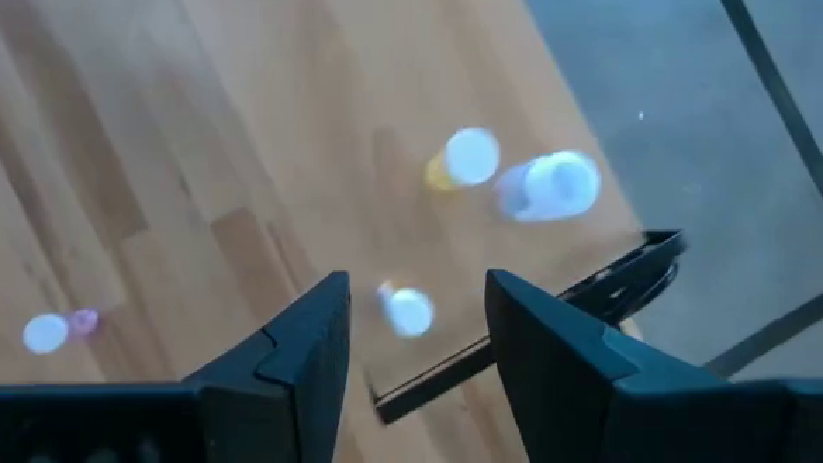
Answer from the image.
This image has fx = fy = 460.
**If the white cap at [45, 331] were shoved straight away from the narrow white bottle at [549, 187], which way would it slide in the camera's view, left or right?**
left

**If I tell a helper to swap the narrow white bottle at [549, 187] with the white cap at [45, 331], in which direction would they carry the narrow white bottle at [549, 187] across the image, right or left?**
left

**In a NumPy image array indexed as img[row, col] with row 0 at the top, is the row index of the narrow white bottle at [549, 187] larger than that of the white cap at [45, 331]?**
no

